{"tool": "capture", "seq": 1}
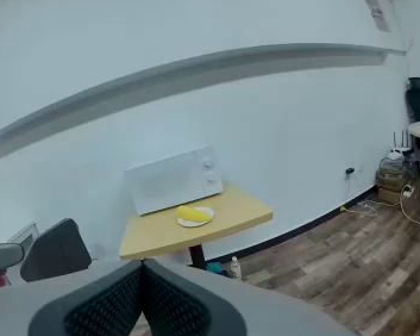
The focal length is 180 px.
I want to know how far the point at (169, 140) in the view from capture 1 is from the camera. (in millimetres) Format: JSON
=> {"result_mm": 1146}
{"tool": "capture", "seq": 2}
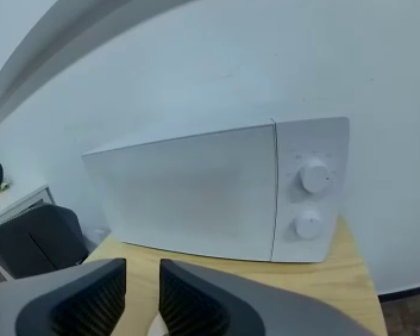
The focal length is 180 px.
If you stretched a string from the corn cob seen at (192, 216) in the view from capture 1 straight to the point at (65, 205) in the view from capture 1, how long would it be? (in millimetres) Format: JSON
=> {"result_mm": 993}
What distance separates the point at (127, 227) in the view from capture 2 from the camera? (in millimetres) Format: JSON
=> {"result_mm": 361}
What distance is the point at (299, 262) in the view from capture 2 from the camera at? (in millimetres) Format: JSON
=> {"result_mm": 318}
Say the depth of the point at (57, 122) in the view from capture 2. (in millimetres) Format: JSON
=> {"result_mm": 682}
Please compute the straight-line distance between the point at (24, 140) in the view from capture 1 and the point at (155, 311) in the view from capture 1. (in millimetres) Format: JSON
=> {"result_mm": 1523}
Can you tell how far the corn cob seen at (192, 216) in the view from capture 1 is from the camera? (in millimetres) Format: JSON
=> {"result_mm": 731}
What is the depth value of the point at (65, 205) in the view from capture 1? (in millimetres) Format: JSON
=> {"result_mm": 997}
